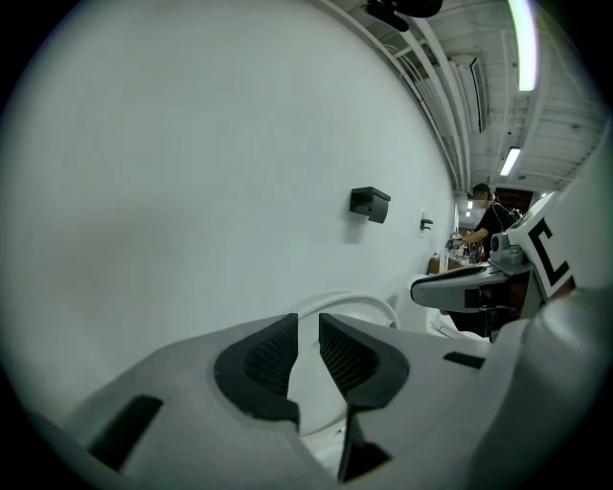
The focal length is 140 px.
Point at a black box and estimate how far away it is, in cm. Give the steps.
Pixel: (370, 203)
Edge pixels: (363, 214), (376, 188)
Size in pixels = sqrt((376 - 363)**2 + (214 - 188)**2) = 29 px
Real size ~ 11.4 cm
Depth = focal length * real size / size in pixels = 140 * 11.4 / 29 = 55.0 cm
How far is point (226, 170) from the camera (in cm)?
33.2
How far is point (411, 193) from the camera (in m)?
0.987
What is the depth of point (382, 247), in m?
0.819
